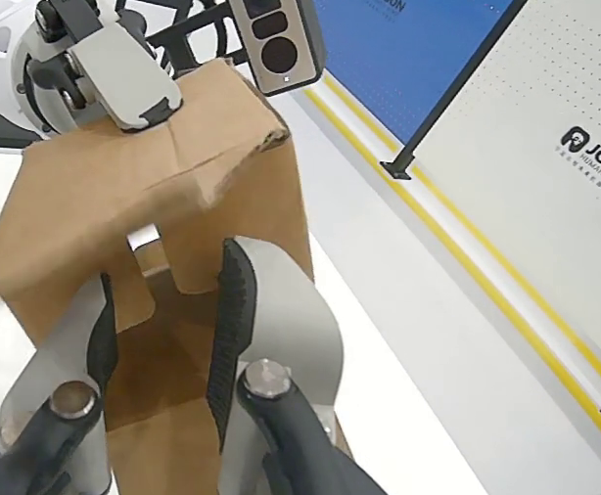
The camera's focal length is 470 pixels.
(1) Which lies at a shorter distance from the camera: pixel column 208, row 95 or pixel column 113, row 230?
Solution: pixel column 113, row 230
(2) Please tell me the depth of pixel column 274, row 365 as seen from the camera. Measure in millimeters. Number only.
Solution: 91
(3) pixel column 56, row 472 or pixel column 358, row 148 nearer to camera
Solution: pixel column 56, row 472
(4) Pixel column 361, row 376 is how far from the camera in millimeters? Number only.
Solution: 596
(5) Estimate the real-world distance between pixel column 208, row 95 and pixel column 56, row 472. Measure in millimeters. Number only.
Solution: 109
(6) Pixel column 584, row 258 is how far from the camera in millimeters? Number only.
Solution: 1800
